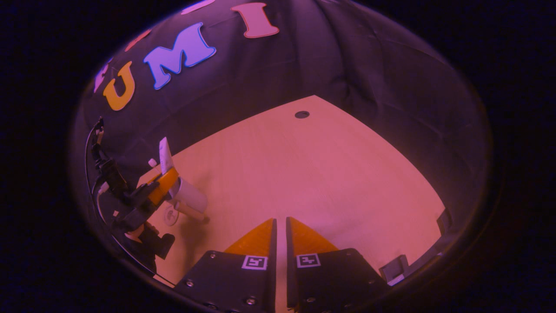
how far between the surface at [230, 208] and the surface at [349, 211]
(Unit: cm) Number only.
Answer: 25.0
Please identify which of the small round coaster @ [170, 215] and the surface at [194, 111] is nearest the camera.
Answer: small round coaster @ [170, 215]
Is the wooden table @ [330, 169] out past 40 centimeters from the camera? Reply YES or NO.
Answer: NO
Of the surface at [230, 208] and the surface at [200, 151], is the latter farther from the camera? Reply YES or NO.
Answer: YES
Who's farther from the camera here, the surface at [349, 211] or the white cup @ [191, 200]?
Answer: white cup @ [191, 200]
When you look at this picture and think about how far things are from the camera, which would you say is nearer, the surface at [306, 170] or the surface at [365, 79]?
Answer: surface at [306, 170]
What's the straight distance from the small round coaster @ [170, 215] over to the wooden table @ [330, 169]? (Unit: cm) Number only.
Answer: 48.7
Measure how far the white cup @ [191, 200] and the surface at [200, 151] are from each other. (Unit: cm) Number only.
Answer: 30.3
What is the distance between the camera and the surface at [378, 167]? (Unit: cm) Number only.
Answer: 25.8
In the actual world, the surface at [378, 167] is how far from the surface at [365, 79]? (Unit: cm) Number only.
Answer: 51.3
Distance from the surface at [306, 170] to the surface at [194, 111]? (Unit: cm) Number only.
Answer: 58.4
